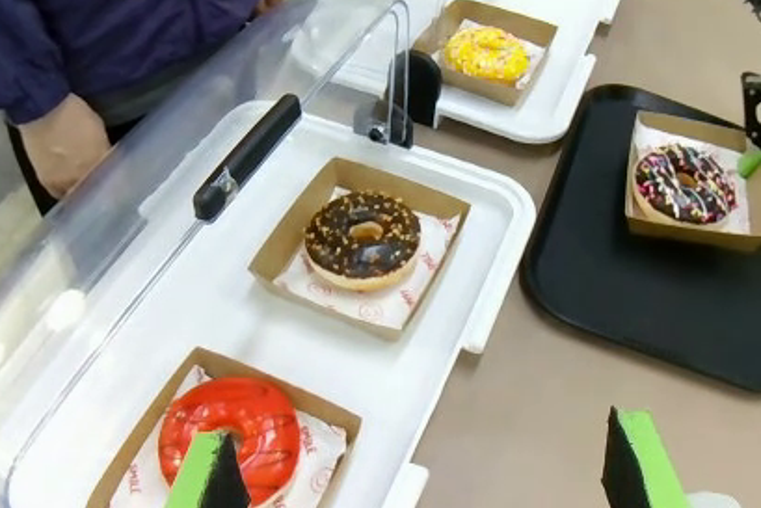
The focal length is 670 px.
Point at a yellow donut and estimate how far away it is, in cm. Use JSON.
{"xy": [482, 53], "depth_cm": 69.9}
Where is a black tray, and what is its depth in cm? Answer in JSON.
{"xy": [722, 313], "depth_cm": 53.3}
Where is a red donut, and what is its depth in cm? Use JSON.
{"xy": [246, 406], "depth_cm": 41.7}
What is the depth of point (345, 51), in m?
0.430
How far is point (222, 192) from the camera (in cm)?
31.3
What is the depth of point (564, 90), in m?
0.693
